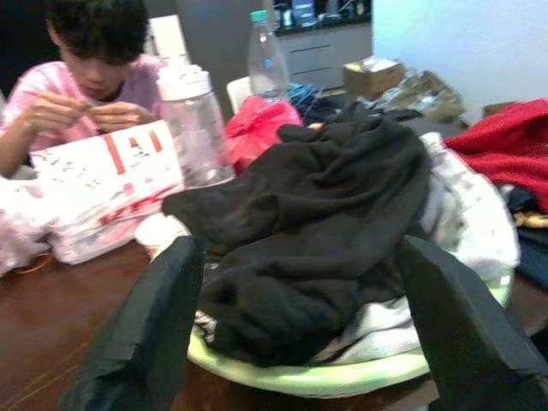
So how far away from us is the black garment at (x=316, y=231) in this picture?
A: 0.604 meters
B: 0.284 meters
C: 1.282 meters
B
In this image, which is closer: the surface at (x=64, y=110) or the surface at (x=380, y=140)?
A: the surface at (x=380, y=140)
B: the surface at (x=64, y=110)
A
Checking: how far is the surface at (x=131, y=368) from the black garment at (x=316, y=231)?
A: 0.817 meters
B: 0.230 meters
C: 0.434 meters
B
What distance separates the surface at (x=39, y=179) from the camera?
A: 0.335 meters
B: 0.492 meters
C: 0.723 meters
B
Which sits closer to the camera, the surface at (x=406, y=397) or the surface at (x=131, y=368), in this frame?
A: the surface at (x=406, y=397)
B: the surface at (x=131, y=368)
B
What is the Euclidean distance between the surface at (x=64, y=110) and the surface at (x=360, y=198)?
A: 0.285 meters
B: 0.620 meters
B
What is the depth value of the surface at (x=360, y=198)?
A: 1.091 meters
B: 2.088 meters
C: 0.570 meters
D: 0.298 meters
D
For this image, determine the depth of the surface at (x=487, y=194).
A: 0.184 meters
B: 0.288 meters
B
